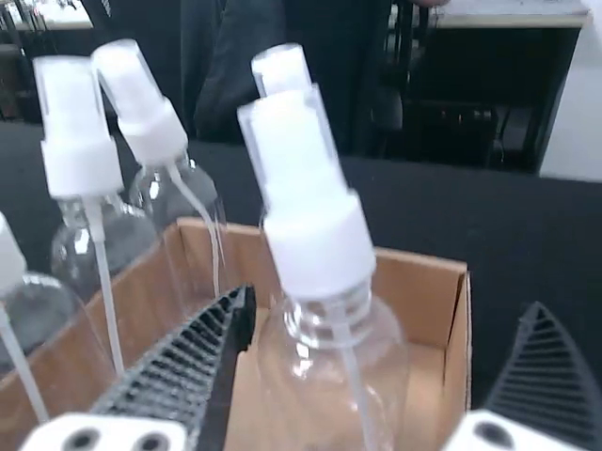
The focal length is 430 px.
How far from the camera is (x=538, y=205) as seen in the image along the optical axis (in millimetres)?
313

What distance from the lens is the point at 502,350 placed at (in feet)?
0.707

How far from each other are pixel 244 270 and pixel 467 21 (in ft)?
4.589

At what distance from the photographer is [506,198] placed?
12.70 inches

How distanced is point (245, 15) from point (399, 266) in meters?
0.419

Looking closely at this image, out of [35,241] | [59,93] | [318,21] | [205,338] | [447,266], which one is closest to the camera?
[205,338]

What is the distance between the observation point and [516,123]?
156.9 cm

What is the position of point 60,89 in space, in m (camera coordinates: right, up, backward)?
(-0.072, 0.040, -0.131)

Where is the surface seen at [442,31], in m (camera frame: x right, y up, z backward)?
(0.495, 0.638, -1.444)

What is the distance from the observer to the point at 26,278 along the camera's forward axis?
12.0 cm

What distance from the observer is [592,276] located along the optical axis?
252 mm

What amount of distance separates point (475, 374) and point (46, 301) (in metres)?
0.187

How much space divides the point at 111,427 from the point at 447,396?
148 millimetres

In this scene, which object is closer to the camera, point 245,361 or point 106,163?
point 106,163

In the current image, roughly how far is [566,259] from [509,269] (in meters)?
0.038

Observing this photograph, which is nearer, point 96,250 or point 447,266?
point 96,250

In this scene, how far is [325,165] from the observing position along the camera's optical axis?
0.299ft

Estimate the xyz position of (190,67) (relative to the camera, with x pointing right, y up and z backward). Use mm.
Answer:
(-138, 204, -566)

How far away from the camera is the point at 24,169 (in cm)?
42.6

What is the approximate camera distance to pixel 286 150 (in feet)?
0.292

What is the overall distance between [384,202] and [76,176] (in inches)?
9.28

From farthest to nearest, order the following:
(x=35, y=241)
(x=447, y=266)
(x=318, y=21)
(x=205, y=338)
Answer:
1. (x=318, y=21)
2. (x=35, y=241)
3. (x=447, y=266)
4. (x=205, y=338)
